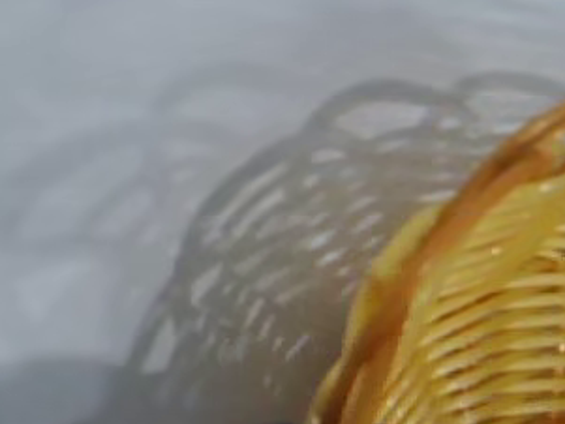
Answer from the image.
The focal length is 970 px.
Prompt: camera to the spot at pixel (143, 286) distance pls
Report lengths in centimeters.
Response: 15 centimeters

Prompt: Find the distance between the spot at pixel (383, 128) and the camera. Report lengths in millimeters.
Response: 176 millimeters

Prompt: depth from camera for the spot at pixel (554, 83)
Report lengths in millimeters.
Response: 199 millimeters

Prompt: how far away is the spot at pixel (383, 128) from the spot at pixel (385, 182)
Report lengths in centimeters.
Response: 1 centimeter

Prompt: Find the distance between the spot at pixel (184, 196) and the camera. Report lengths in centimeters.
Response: 16 centimeters

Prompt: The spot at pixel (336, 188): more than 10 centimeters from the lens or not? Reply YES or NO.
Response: YES

